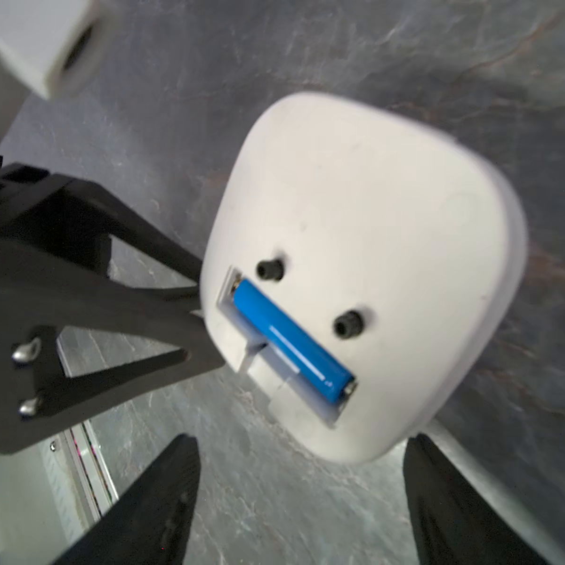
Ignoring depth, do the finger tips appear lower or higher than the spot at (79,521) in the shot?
higher
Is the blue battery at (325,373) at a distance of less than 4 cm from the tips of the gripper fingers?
yes
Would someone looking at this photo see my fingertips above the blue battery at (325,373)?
no
